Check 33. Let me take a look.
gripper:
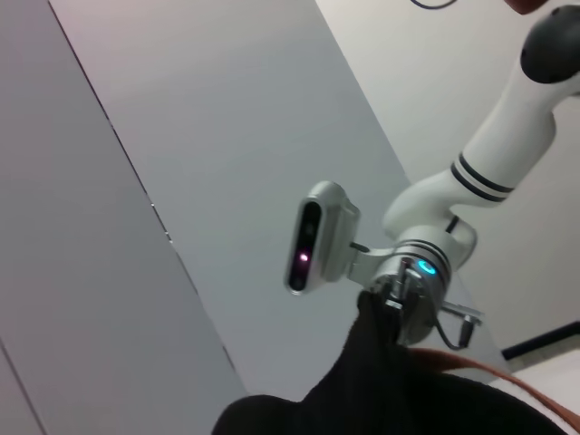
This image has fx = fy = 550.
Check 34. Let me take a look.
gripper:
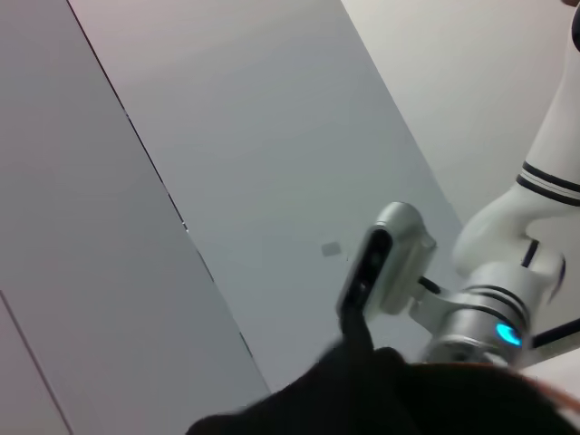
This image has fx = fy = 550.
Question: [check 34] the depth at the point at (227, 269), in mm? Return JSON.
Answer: {"answer_mm": 923}

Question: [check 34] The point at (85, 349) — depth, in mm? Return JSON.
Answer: {"answer_mm": 604}

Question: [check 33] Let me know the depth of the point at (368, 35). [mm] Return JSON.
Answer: {"answer_mm": 1642}

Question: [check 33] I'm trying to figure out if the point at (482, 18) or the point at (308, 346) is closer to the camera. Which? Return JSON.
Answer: {"answer": "point at (308, 346)"}

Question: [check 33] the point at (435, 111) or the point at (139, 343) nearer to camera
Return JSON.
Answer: {"answer": "point at (139, 343)"}

